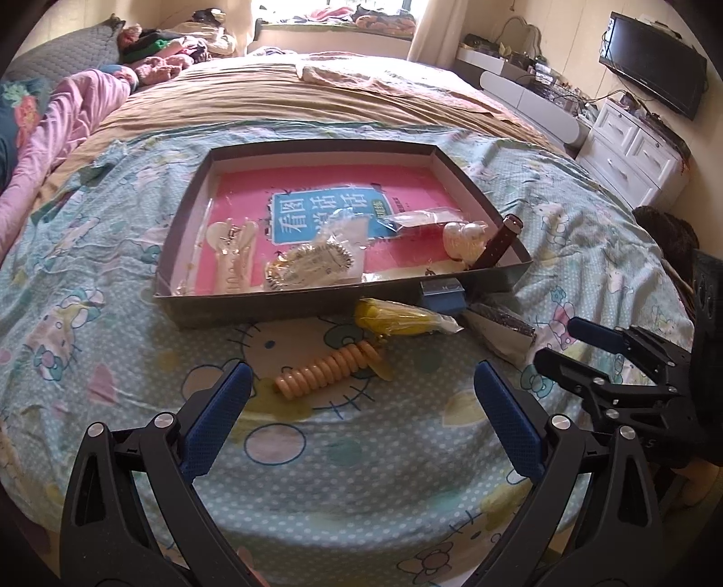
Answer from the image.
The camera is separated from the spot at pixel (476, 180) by 353 mm.
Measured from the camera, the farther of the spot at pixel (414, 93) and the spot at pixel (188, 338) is the spot at pixel (414, 93).
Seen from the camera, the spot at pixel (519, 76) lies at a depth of 1409 mm.
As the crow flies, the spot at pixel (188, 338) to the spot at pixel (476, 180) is 390 mm.
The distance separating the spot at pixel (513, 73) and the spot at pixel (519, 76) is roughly 64 mm.
